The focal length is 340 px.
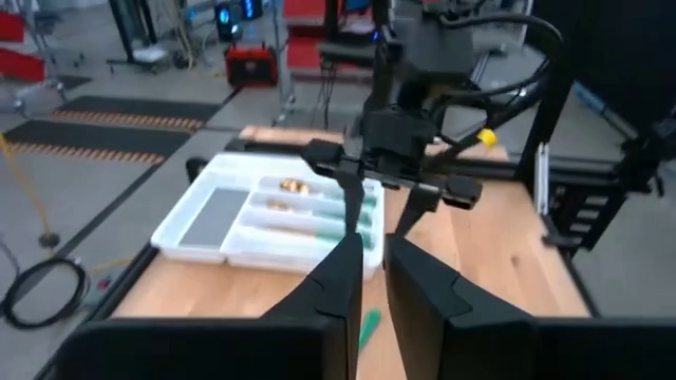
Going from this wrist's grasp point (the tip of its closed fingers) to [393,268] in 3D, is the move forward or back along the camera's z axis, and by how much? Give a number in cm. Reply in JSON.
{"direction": "back", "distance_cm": 1.8}

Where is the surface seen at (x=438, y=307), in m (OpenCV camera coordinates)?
(0.018, 0.021, 0.062)

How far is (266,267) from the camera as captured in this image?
575 millimetres

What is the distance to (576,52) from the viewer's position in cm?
63.6

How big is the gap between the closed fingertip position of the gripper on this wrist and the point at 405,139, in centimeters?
24.5

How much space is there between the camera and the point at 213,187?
75.6 cm

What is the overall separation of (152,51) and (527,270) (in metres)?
4.87

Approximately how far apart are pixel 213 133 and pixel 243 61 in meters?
1.17

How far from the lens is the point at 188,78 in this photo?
380.4cm

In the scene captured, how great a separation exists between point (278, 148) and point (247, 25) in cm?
517.1

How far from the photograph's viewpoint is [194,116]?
3029 millimetres

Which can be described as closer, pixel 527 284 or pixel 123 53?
pixel 527 284

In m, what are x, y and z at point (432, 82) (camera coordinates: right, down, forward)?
(0.083, -0.100, 0.309)

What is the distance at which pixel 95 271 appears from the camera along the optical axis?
1620 mm

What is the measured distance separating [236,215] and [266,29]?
507.8 cm

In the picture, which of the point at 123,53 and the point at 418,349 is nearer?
the point at 418,349

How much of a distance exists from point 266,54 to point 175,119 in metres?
1.16

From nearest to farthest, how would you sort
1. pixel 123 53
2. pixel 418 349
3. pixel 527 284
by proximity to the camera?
pixel 418 349
pixel 527 284
pixel 123 53

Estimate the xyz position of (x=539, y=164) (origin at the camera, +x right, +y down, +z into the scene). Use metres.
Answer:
(0.439, -0.064, 0.752)

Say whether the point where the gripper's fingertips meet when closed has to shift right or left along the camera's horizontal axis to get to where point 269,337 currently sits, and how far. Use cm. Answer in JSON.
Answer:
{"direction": "left", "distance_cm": 1.7}

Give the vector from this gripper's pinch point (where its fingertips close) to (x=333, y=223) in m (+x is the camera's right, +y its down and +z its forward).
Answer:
(-0.024, 0.037, 0.527)

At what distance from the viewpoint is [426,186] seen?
13.53 inches

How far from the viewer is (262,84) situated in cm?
365.5

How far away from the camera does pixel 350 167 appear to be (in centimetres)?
36.1

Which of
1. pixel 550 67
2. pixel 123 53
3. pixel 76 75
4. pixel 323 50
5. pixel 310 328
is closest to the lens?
pixel 310 328

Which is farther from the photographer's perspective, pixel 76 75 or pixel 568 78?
pixel 76 75

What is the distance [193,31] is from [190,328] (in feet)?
19.44
